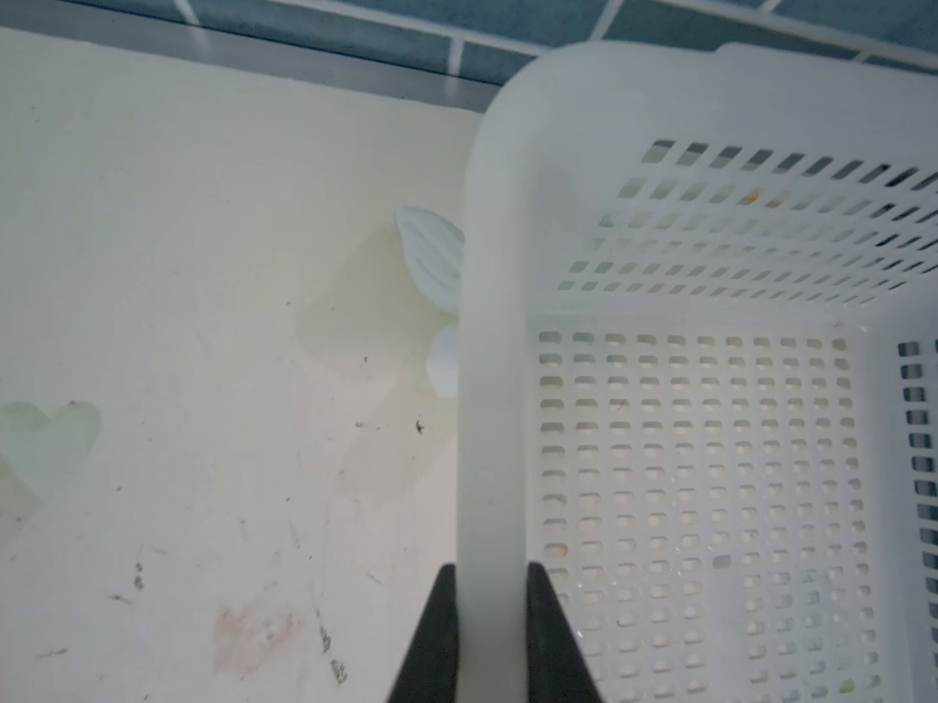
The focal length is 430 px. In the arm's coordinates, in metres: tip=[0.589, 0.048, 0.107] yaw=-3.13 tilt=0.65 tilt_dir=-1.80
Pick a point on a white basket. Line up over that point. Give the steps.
White basket: pixel (771, 335)
Spot straight below the gripper: (481, 583)
Error right in the image: about 0.153 m
Error up in the image: about 0.069 m
Image right, in the arm's axes = (cos(yaw), sin(yaw)) = (cos(-3.13), sin(-3.13)) = (-1.000, -0.012)
Image up, in the arm's axes = (-sin(yaw), cos(yaw)) = (0.012, -1.000)
Move = error right * image right + error up * image up = 0.153 * (-1.000, -0.012) + 0.069 * (0.012, -1.000) = (-0.152, -0.071) m
Target = tip + move = (0.589, 0.048) + (-0.152, -0.071) = (0.437, -0.023) m
Distance to move = sqrt((-0.152)^2 + (-0.071)^2) = 0.168 m
Lined up to begin with (within 0.02 m)? 0.168 >= 0.02, so no
